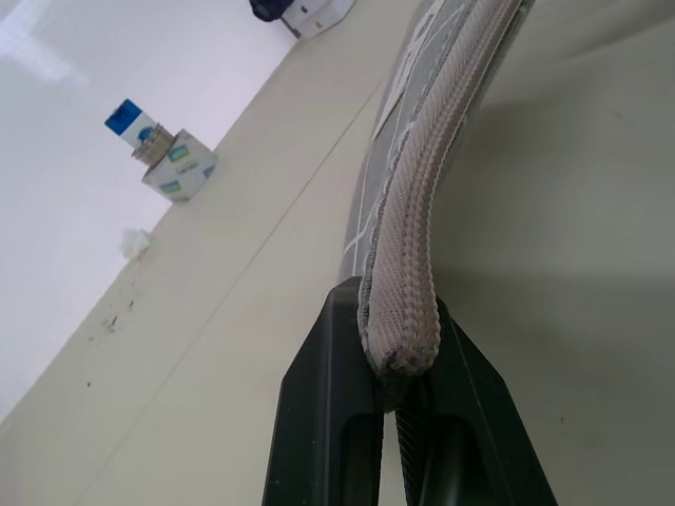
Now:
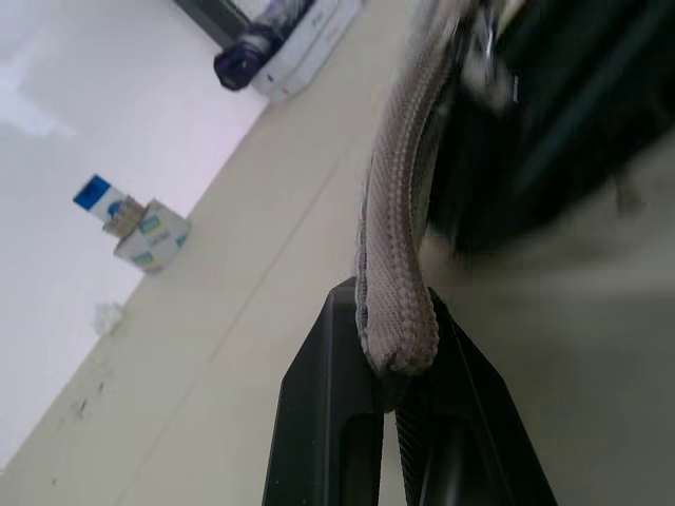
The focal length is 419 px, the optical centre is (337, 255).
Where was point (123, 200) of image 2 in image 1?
[153, 127]
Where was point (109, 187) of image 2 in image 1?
[140, 112]
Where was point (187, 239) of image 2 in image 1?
[214, 171]
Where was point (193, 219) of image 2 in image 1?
[220, 152]
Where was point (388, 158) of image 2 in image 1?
moved
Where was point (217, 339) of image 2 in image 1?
[250, 253]
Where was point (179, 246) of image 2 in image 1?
[206, 177]
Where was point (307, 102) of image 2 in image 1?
[341, 35]
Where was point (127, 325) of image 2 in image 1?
[154, 250]
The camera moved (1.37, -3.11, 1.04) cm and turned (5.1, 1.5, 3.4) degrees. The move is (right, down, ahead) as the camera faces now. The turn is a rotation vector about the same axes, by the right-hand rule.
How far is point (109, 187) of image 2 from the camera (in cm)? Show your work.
Match in image 1: (140, 112)
Lens distortion: small
Without the rotation = (140, 112) rotated by (-5.1, -1.5, -3.4) degrees = (125, 163)
Shift in y = 163 - 187 = -24 px
Pixels from centre = 163 - 255 = -92 px
Depth = (focal length * move down - pixels from centre * move ahead) / shift = (419 * (-3.11) - (-92) * 1.04) / (-24) = (-1303.09 - (-95.68)) / (-24) = -1207.41 / (-24) = 50.3 cm
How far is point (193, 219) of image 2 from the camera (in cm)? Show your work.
Match in image 1: (220, 152)
Lens distortion: small
Without the rotation = (220, 152) rotated by (-5.1, -1.5, -3.4) degrees = (205, 197)
Shift in y = 197 - 219 = -22 px
Pixels from centre = 197 - 255 = -58 px
Depth = (focal length * move down - pixels from centre * move ahead) / shift = (419 * (-3.11) - (-58) * 1.04) / (-22) = (-1303.09 - (-60.32)) / (-22) = -1242.77 / (-22) = 56.5 cm
